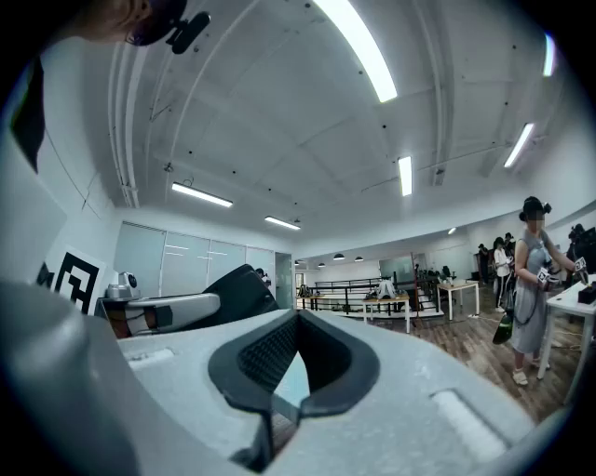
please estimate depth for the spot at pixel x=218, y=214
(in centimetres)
357.4 cm, roughly.
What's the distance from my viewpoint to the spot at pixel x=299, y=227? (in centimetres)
Roughly 419.1 cm.
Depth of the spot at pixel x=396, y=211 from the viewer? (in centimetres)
It's 359.0 cm away.
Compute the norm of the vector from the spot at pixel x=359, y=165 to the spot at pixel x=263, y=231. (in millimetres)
Best guess: 3460 mm.
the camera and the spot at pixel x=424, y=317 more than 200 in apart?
No.
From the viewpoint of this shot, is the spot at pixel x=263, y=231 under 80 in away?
No.
